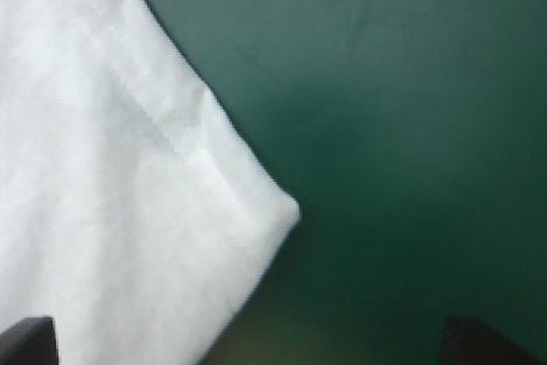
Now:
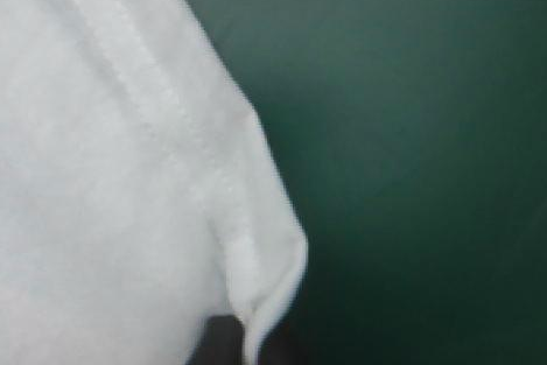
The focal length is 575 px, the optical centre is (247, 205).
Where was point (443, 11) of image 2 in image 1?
out of view
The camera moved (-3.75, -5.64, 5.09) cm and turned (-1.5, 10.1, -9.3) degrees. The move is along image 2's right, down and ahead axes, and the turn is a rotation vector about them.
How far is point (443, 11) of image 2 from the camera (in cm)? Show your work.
In image 1: out of view, so can't triangulate
Estimated depth ≈ 10.3 cm
